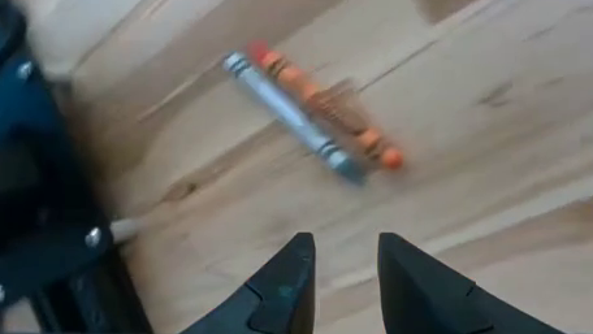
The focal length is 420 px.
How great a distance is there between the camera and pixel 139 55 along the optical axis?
244 mm

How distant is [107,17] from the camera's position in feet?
0.827

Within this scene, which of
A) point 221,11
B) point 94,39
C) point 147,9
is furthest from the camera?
point 94,39

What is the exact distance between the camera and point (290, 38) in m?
0.202

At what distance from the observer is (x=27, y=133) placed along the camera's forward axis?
0.252 meters

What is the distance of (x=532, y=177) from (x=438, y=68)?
57 millimetres

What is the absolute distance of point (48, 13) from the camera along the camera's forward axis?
274 mm

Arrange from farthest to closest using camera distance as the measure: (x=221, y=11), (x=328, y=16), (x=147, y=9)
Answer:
(x=147, y=9) → (x=221, y=11) → (x=328, y=16)

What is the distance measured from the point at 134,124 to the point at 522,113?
0.667ft

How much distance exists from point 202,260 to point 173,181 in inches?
1.88

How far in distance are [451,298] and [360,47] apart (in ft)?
0.462

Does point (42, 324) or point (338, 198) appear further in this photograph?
point (42, 324)

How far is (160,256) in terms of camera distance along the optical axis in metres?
0.252

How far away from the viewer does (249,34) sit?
211 millimetres

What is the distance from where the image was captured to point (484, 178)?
169 mm

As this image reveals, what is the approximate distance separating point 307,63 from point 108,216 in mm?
163

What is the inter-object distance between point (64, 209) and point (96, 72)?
0.277ft

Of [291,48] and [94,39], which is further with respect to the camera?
[94,39]

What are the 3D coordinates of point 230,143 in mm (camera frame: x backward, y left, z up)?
(-222, 34, 12)

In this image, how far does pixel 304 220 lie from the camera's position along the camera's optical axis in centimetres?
20.7

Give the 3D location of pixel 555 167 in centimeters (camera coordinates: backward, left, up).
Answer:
(-15.7, -10.0, 0.0)

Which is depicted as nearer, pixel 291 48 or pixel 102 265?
pixel 291 48

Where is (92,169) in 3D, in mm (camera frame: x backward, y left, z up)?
(-270, 128, -2)
